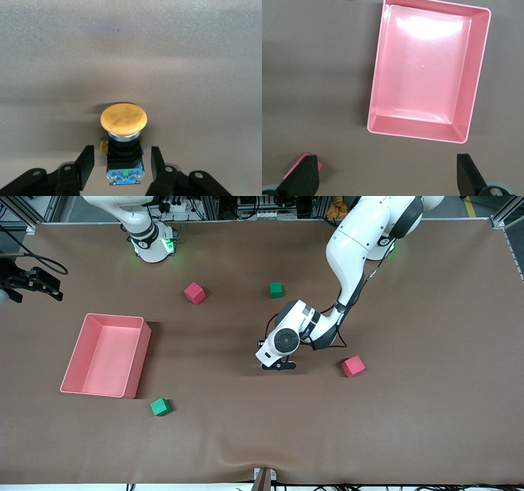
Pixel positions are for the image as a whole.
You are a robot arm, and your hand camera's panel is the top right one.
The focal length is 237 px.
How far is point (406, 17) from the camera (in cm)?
62.2
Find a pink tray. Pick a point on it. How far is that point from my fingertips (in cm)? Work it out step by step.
Where the fingertips would meet: pixel (387, 157), depth ≈ 16.4 cm
Pink tray: pixel (479, 64), depth ≈ 56.0 cm
Ahead = object depth - fingertip depth = 56.0 - 16.4 = 39.6 cm
Right of the fingertips ≈ 19.0 cm
Down from the fingertips ≈ -7.7 cm
Distance = √(ahead² + right² + down²) = √(39.6² + 19.0² + (-7.7)²) = 44.6 cm
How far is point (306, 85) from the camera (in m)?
0.638
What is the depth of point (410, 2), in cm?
56.9
